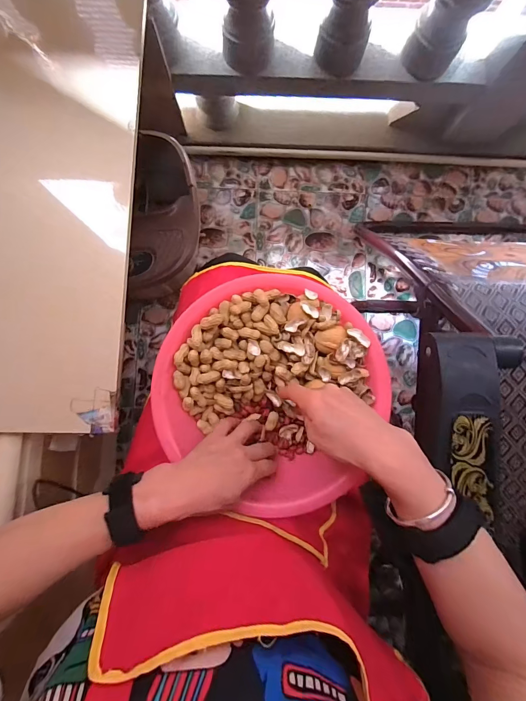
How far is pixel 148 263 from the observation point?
64.4cm

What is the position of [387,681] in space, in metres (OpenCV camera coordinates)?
(0.091, 0.238, 0.261)

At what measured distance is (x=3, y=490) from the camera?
0.456 m

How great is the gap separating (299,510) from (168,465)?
6.00 inches

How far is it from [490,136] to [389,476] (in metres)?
0.991

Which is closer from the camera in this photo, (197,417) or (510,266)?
(197,417)

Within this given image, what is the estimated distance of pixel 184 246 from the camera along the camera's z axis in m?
0.665

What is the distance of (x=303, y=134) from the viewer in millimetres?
889

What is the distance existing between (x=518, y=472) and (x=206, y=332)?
515mm

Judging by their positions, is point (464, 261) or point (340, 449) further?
point (464, 261)

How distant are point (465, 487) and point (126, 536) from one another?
30.8 cm

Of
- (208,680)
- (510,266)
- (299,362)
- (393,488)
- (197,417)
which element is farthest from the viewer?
(510,266)

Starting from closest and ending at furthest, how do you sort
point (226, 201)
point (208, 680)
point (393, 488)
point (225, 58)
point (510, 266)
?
1. point (208, 680)
2. point (393, 488)
3. point (510, 266)
4. point (225, 58)
5. point (226, 201)

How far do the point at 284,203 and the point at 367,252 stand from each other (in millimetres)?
264

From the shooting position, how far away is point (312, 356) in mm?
393

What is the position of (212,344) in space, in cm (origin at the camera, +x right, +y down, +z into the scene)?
(-6.2, -1.0, 40.8)

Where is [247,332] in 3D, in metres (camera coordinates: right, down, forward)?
(-0.019, -0.024, 0.396)

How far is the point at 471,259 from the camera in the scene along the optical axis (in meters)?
0.573

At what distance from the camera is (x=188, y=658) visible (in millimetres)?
212

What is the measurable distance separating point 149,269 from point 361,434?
1.720 ft

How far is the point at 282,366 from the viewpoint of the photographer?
0.407 m

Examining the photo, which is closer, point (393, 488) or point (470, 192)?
point (393, 488)

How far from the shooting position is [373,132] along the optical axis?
87.1 centimetres
